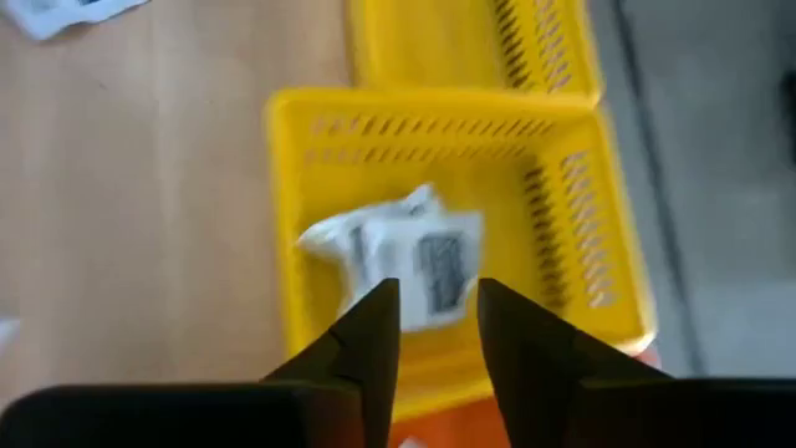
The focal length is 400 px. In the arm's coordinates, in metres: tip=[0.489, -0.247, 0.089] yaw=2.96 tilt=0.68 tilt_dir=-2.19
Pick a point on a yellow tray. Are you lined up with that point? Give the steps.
Yellow tray: at (560, 237)
Going straight down, the gripper lands at: (369, 306)
Offset right in the picture ≈ 0.098 m
Offset up in the picture ≈ 0.036 m
Picture right, in the arm's axes = (cos(yaw), sin(yaw)) = (cos(2.96), sin(2.96)) = (-0.984, 0.181)
Picture up, in the arm's axes = (-sin(yaw), cos(yaw)) = (-0.181, -0.984)
Move = offset right × picture right + offset up × picture up = 0.098 × (-0.984, 0.181) + 0.036 × (-0.181, -0.984) = (-0.103, -0.018) m
Target = tip + move = (0.489, -0.247) + (-0.103, -0.018) = (0.386, -0.265) m
Distance to move = √((-0.103)² + (-0.018)²) = 0.105 m
Lined up (within 0.02 m)? 0.105 ≥ 0.02, so no
